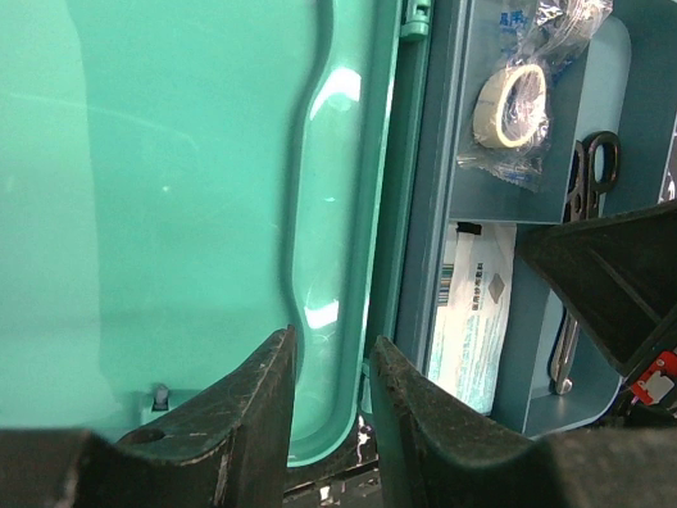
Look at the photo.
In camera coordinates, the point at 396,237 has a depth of 19.5 cm.
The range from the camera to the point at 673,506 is 3.0 cm.
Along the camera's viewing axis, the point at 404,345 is 19.5 cm out.
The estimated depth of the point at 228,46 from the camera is 19.0 cm.
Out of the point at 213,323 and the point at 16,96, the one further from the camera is the point at 213,323.
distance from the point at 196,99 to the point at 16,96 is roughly 6.0 cm
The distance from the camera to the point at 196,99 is 19.0 cm.
